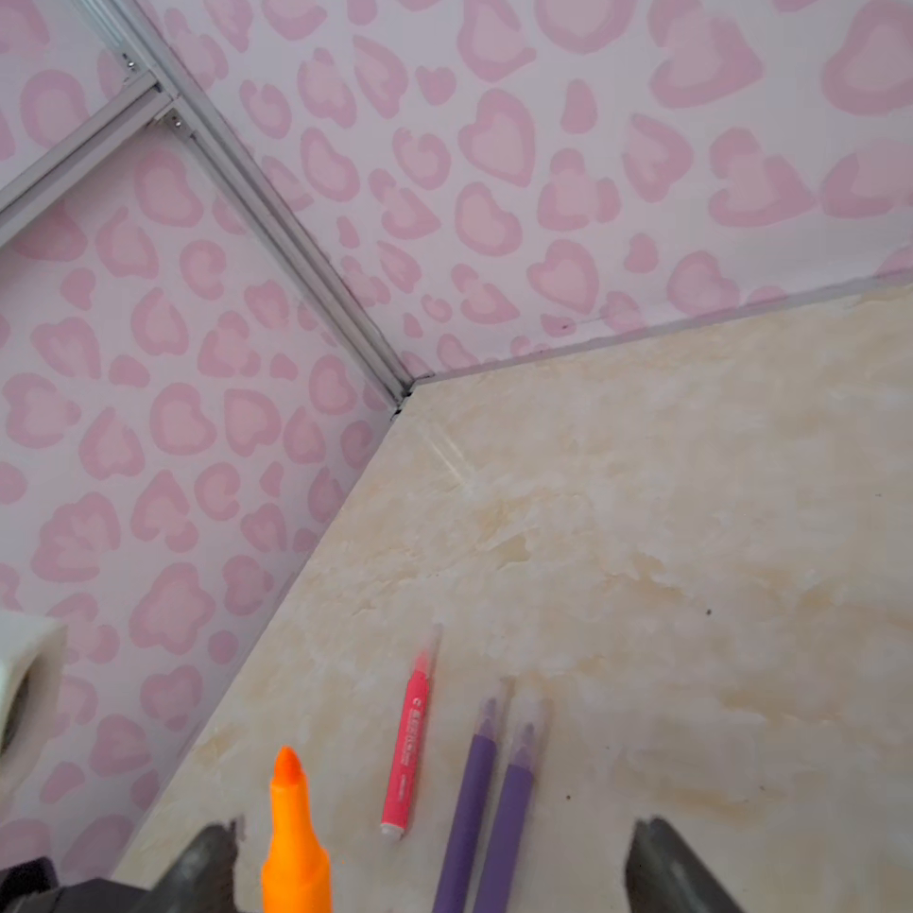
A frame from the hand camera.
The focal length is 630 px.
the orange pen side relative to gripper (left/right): Left.
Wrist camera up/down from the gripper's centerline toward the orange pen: Down.
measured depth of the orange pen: 0.136 m.
